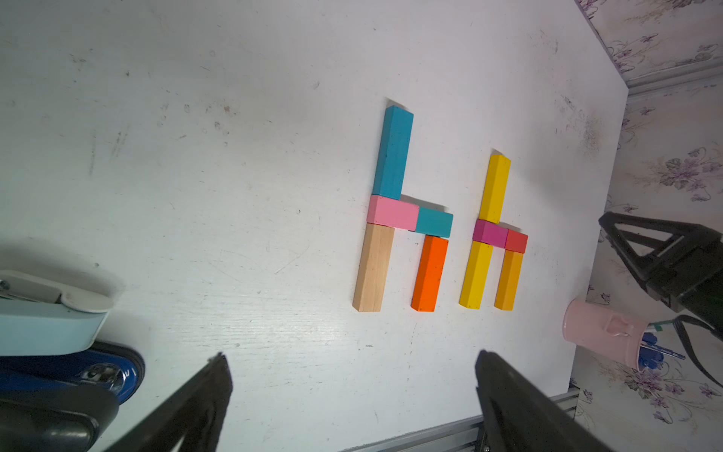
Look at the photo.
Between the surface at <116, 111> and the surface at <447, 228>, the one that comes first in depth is the surface at <116, 111>.
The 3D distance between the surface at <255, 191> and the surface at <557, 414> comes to 220 mm.
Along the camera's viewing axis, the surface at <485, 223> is 360 mm out.
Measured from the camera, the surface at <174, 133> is 187 mm away.
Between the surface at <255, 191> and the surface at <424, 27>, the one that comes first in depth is the surface at <255, 191>.
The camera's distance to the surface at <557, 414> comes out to 65 mm.
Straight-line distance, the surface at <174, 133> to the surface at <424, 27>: 276 mm.
